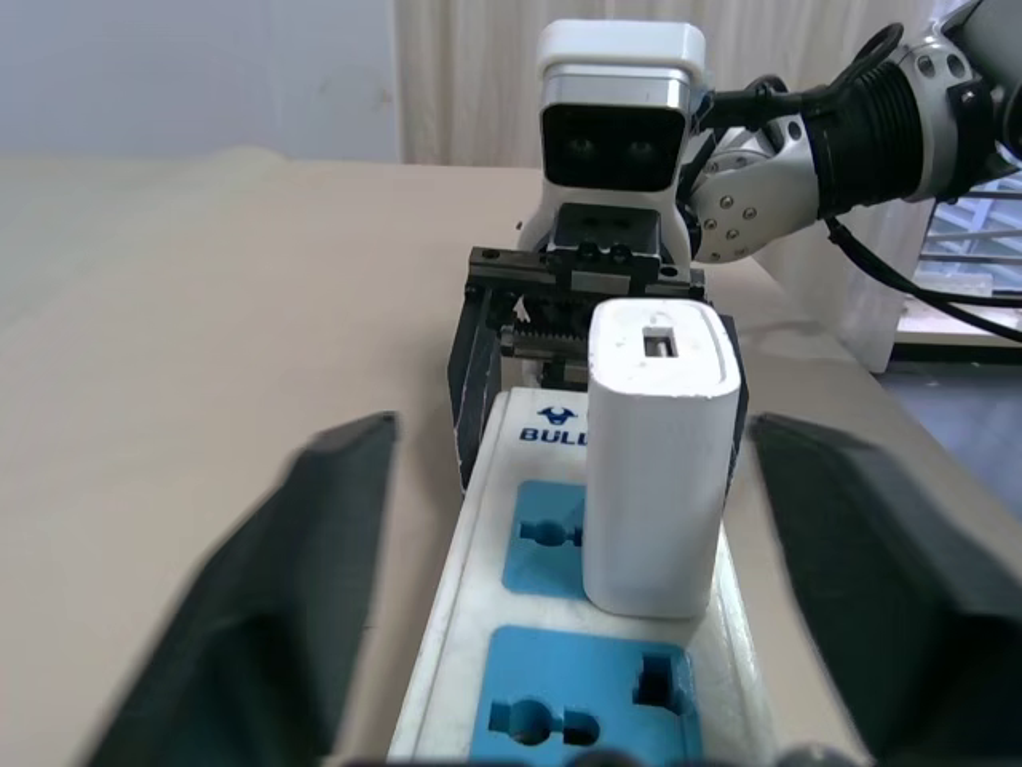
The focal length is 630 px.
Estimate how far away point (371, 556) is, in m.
0.093
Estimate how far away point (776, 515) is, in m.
0.098
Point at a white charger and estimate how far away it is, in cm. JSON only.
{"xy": [663, 464], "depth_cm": 10.1}
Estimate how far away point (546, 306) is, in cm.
20.9
